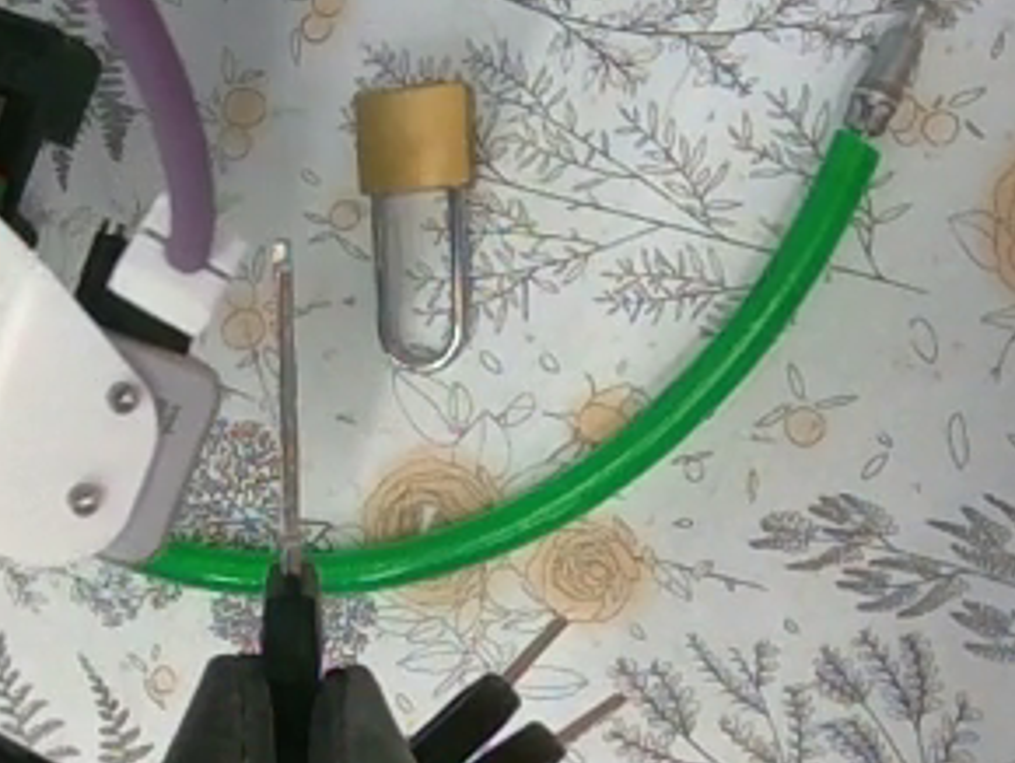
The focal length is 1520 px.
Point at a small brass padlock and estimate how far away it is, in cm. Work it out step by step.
Pixel: (414, 145)
Opposite edges: (414, 85), (414, 369)
Size in the image = 369 - 85 = 284 px
Real size ≈ 7.3 cm
Distance = focal length × real size / size in the image = 1520 × 7.3 / 284 = 39.1 cm
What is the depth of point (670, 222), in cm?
37.8
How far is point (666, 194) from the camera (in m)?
0.38
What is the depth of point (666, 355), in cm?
38.0
